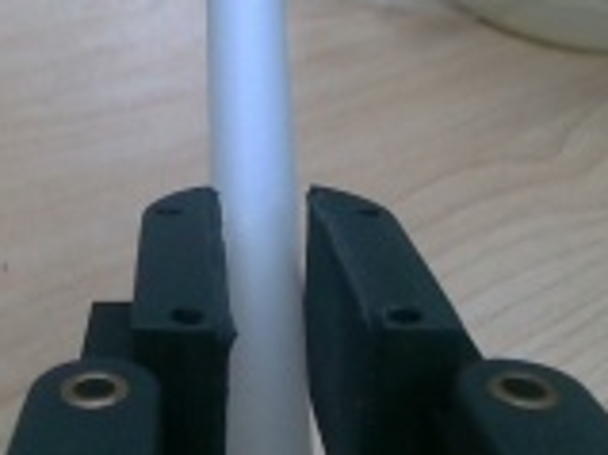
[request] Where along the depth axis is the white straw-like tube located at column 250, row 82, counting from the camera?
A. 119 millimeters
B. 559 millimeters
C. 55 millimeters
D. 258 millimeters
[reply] A. 119 millimeters
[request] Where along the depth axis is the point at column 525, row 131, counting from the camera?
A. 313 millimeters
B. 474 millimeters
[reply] A. 313 millimeters
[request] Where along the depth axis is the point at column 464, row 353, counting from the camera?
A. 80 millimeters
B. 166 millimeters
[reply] A. 80 millimeters
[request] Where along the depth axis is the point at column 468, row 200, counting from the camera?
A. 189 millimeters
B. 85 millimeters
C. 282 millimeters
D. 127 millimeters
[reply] C. 282 millimeters
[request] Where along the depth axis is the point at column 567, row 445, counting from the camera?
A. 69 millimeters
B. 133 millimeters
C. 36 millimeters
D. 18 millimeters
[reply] A. 69 millimeters
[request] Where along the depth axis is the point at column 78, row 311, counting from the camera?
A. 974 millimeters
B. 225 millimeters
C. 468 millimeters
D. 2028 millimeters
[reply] B. 225 millimeters
